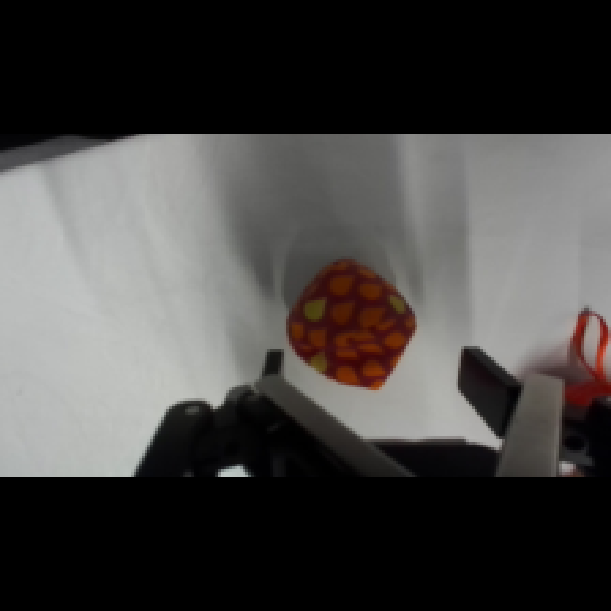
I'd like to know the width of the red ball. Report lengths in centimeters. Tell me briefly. Around 6.0 cm, I'd say.
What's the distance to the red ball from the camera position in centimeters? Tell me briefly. About 15.7 cm.
